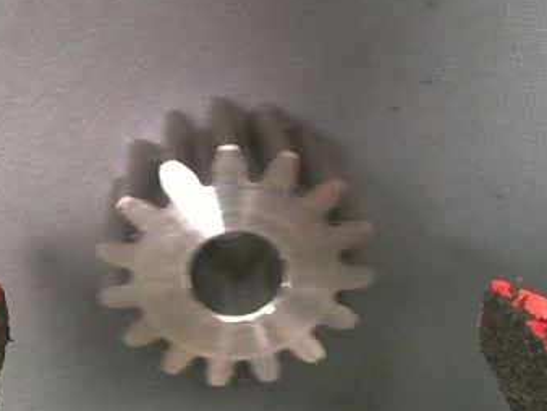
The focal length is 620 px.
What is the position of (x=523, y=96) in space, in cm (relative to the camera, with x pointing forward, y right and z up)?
(12.0, 4.6, 2.1)

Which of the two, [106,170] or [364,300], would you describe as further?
[364,300]

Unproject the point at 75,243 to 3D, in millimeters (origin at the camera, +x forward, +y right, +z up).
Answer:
(117, -38, -7)

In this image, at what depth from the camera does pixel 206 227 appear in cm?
9.8

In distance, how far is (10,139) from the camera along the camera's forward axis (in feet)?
0.35

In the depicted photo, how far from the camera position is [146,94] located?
0.351 ft

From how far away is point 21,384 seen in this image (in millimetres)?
129

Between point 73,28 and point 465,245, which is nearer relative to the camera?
point 73,28

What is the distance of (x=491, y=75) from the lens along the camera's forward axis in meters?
0.12

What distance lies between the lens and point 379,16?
10.9cm

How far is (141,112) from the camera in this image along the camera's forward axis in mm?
108

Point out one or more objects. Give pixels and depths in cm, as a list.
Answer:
- smaller gear (235, 269): 11.3 cm

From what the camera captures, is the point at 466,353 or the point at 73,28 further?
the point at 466,353

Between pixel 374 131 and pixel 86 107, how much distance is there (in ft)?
0.17

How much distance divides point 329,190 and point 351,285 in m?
0.02

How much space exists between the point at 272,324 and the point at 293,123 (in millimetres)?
36

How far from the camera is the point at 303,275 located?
104 mm

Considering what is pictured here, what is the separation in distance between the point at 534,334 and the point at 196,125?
61mm
